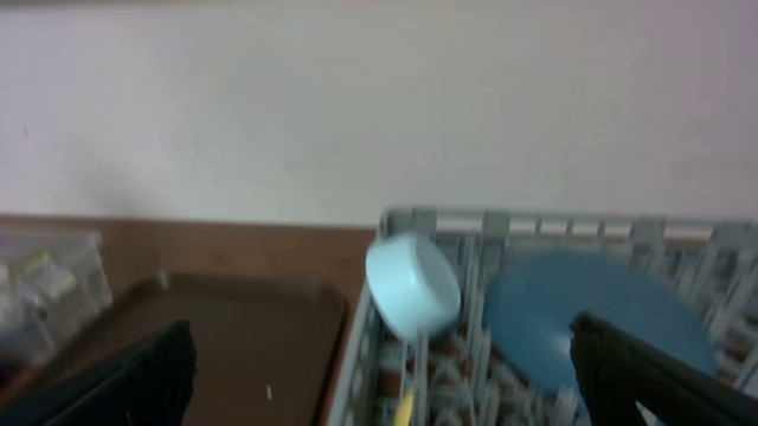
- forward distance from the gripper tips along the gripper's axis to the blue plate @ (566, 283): 230 millimetres
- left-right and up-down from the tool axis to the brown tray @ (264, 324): 137 millimetres to the left, then 249 millimetres down
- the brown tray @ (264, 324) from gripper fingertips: 410 millimetres
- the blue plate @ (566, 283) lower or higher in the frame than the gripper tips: higher
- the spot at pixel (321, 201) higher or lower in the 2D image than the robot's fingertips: higher
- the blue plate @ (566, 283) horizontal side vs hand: right
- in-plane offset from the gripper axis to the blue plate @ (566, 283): 179 millimetres to the right, then 141 millimetres down
